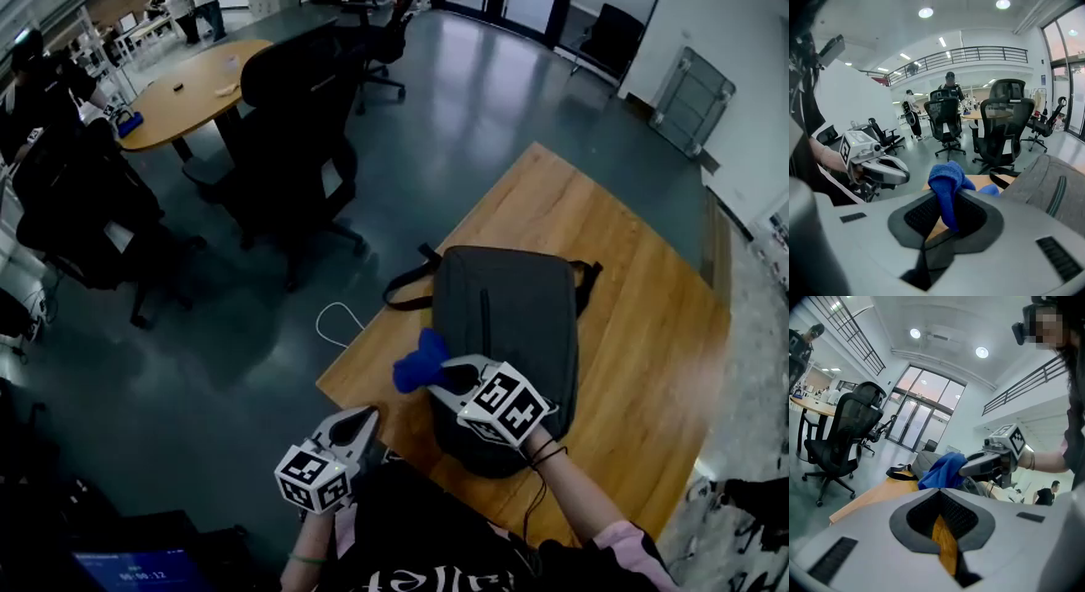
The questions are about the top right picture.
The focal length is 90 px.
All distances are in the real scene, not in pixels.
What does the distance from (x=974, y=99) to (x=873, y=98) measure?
416.6cm

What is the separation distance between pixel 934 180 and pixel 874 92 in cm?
340.7

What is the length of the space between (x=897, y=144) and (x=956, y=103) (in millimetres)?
2709

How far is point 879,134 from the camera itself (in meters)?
2.152

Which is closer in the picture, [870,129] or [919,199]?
[919,199]

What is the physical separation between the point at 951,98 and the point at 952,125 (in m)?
0.436

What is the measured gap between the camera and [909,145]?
9.171 feet

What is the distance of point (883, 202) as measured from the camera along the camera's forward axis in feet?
0.206

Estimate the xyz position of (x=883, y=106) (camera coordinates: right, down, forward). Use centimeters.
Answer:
(-185.9, -142.8, 264.3)

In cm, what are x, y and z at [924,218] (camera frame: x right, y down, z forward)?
(-1.4, 6.9, 7.3)

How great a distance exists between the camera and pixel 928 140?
2817 millimetres

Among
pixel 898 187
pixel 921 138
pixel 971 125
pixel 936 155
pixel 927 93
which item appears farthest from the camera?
pixel 927 93

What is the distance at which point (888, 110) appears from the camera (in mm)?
2870

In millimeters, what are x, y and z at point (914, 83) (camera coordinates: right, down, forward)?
(-1311, -3511, 4044)

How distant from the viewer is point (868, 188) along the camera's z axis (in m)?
0.171

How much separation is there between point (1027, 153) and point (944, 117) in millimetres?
1766

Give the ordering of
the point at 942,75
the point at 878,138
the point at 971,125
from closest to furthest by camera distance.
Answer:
1. the point at 971,125
2. the point at 878,138
3. the point at 942,75

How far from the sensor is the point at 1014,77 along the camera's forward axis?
2.501 m

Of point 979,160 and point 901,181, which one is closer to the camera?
point 901,181

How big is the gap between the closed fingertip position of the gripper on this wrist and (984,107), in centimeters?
71.9

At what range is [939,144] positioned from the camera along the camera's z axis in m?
2.429

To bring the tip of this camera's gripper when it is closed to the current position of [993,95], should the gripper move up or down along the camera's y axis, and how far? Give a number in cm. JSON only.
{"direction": "up", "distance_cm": 47.3}

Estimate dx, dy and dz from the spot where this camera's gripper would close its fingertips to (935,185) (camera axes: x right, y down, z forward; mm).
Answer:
(-6, -6, -9)

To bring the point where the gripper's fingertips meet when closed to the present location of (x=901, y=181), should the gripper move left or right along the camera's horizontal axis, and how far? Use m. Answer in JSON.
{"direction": "left", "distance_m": 0.074}

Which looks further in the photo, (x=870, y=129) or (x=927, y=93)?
(x=927, y=93)

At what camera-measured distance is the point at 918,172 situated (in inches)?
62.33

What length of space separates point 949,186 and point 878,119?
3083mm
